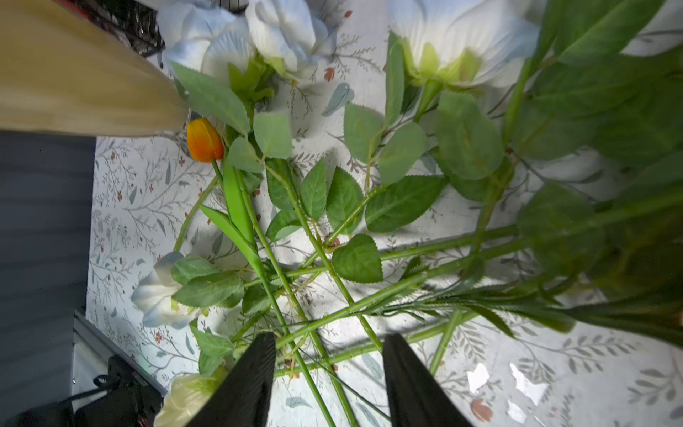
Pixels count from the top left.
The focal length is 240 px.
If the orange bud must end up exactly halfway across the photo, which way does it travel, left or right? Right
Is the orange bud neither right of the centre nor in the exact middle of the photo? Yes
